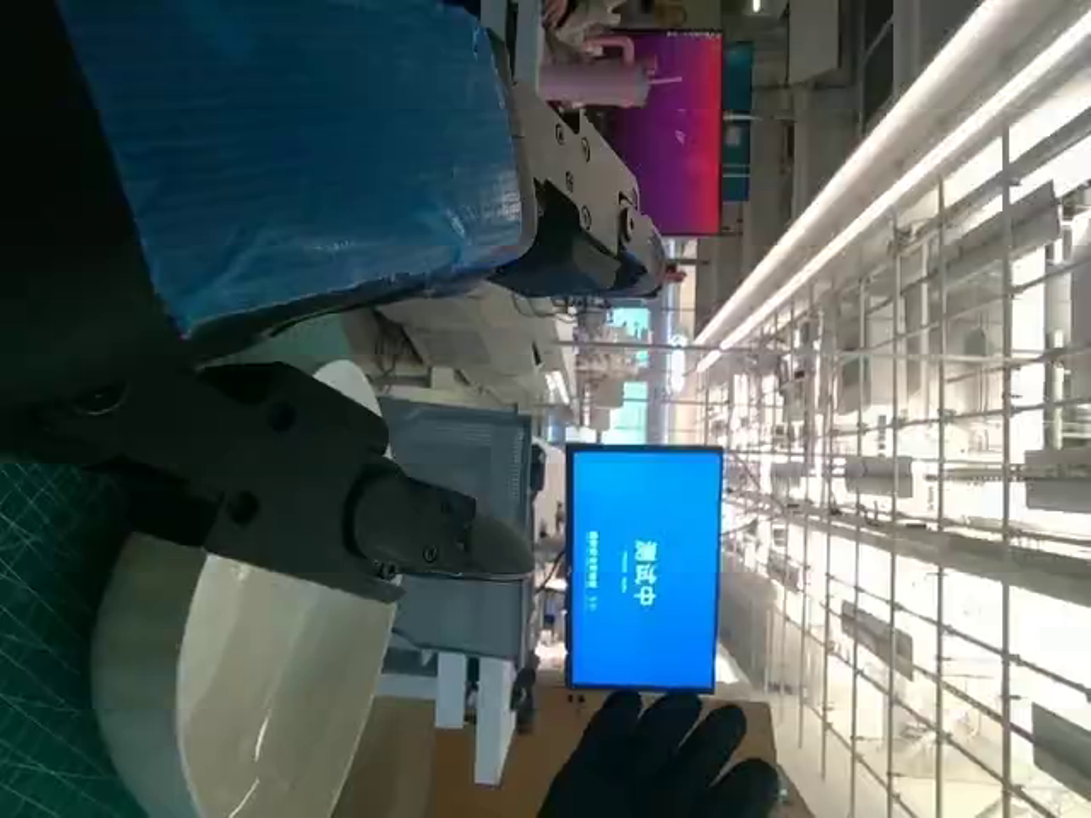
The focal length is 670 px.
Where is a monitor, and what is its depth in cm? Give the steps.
Pixel: (641, 535)
Endpoints: (568, 567), (718, 569)
Size in pixels = sqrt((718 - 568)**2 + (569 - 567)**2) = 150 px
Actual size ~ 37.3 cm
Distance = focal length * actual size / size in pixels = 670 * 37.3 / 150 = 166.6 cm
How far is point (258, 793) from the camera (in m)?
0.347
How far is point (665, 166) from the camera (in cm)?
193.4
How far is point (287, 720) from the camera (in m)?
0.396
